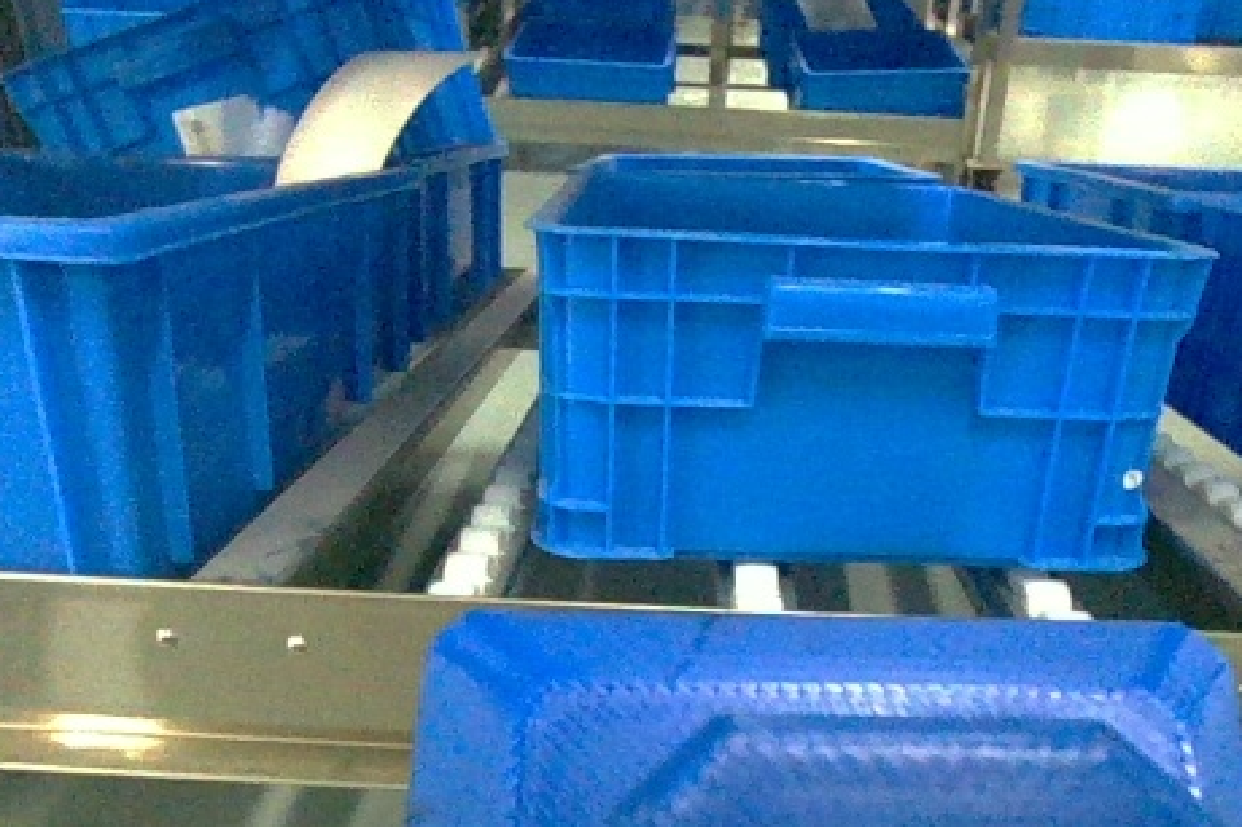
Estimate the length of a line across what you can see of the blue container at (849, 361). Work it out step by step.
Actual size ~ 28.4 cm
Opposite edges: (542, 355), (1170, 368)
Size in pixels = sqrt((1170 - 542)**2 + (368 - 355)**2) = 628 px
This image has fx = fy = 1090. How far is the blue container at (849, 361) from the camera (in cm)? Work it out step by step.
Distance from the camera = focal length * actual size / size in pixels = 1090 * 28.4 / 628 = 49.3 cm
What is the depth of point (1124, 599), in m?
0.577
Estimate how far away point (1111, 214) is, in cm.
96.4
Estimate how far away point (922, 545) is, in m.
0.528
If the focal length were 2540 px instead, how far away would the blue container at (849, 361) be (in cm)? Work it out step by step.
Distance from the camera = focal length * actual size / size in pixels = 2540 * 28.4 / 628 = 114.9 cm
